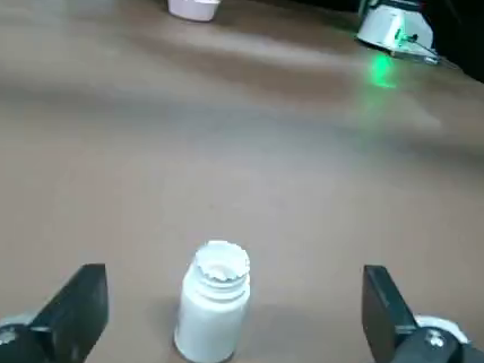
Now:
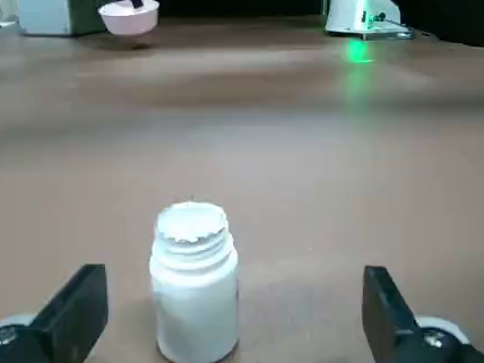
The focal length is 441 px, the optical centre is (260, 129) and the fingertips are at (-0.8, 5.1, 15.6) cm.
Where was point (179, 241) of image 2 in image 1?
[211, 277]
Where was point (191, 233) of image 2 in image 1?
[221, 272]
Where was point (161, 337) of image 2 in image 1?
[177, 336]
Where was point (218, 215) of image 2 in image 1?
[243, 260]
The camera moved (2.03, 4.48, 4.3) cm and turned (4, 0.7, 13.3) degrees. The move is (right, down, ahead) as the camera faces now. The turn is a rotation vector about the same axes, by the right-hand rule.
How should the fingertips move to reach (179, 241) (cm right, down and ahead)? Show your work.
Same point in image 1: (211, 277)
Lens distortion: small
With the camera's turn undone = (211, 277) rotated by (-4, -0.7, -13.3) degrees = (244, 320)
Shift in y = 320 - 241 = 79 px
Pixels from centre = 320 - 129 = 191 px
Depth = (focal length × move down - pixels from centre × move ahead) / shift = (441 × 4.48 - 191 × 4.3) / 79 = (1975.68 - 821.3) / 79 = 1154.38 / 79 = 14.6 cm
Right of the camera = (x - centre x) × depth / focal length = (179 - 260) × 14.6 / 441 = -2.7 cm
Down from the camera = (y - centre y) × depth / focal length = (241 - 129) × 14.6 / 441 = 3.7 cm
From the fingertips = (right, down, depth) - fingertips = (-2.7, 3.7, 14.6) - (-0.8, 5.1, 15.6) = (-1.9, -1.4, -1.0) cm
Would the fingertips close on that exact spot? maybe
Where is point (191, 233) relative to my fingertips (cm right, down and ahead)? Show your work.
Same point in image 1: (221, 272)
Lens distortion: small
With the camera's turn undone = (221, 272) rotated by (-4, -0.7, -13.3) degrees = (253, 313)
Shift in y = 313 - 233 = 80 px
Pixels from centre = 313 - 129 = 184 px
Depth = (focal length × move down - pixels from centre × move ahead) / shift = (441 × 4.48 - 184 × 4.3) / 80 = (1975.68 - 791.2) / 80 = 1184.48 / 80 = 14.8 cm
Right of the camera = (x - centre x) × depth / focal length = (191 - 260) × 14.8 / 441 = -2.3 cm
Down from the camera = (y - centre y) × depth / focal length = (233 - 129) × 14.8 / 441 = 3.5 cm
From the fingertips = (right, down, depth) - fingertips = (-2.3, 3.5, 14.8) - (-0.8, 5.1, 15.6) = (-1.5, -1.6, -0.8) cm
Would the fingertips close on that exact spot? maybe
